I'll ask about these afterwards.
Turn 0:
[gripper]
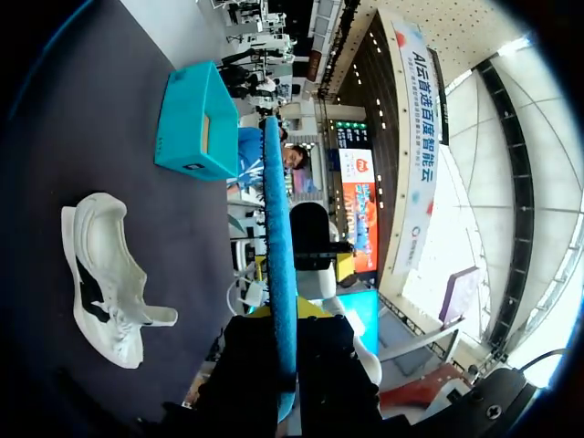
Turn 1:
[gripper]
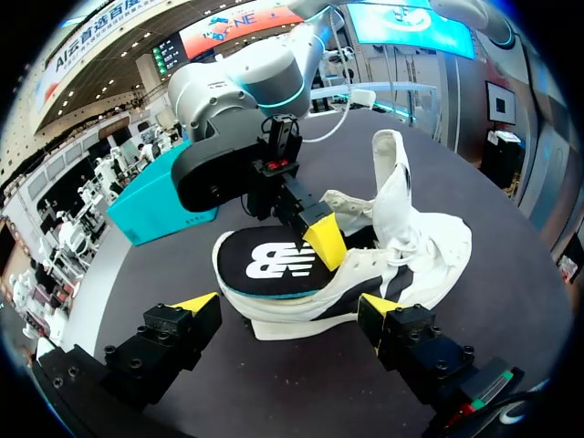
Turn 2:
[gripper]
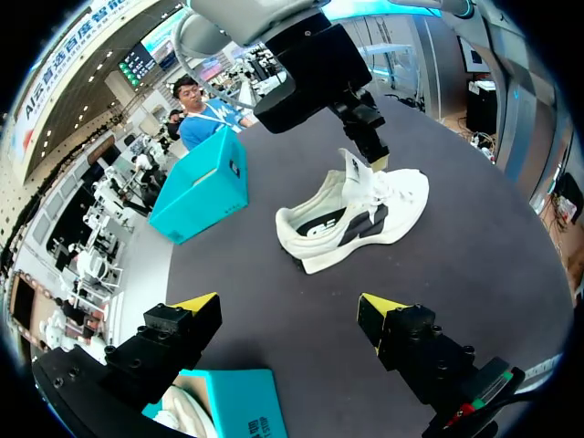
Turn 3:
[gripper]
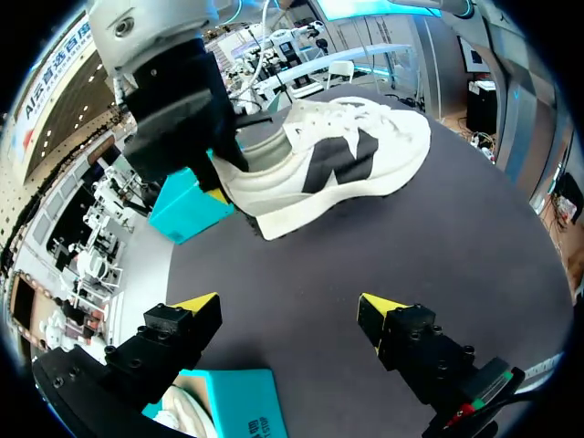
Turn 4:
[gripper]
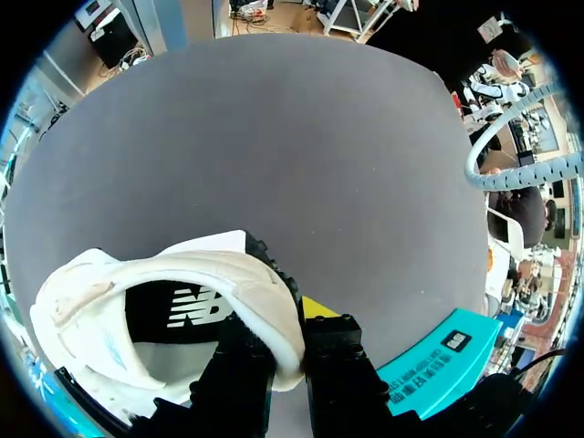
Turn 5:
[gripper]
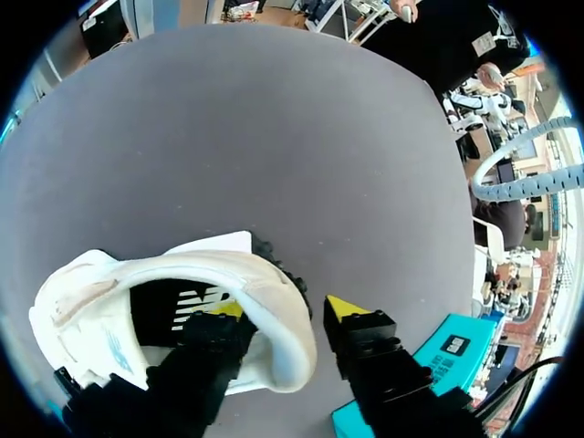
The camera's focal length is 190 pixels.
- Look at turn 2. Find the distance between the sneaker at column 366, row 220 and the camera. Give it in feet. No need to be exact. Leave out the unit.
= 1
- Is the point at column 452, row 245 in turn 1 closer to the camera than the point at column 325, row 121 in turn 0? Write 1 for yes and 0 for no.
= 1
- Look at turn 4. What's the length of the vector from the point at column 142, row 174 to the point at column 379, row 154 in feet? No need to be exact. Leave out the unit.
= 1
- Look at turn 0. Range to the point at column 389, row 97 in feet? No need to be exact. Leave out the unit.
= 15
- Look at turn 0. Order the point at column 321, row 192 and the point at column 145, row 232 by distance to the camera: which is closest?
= point at column 145, row 232
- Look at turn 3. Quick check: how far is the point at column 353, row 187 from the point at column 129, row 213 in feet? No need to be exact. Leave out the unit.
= 20
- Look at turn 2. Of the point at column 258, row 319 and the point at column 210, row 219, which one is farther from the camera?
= point at column 210, row 219
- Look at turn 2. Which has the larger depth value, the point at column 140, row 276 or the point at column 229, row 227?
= point at column 140, row 276
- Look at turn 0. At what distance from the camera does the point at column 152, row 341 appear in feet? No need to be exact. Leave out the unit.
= 1
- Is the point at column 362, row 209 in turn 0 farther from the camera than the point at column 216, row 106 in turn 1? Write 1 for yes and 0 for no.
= 1
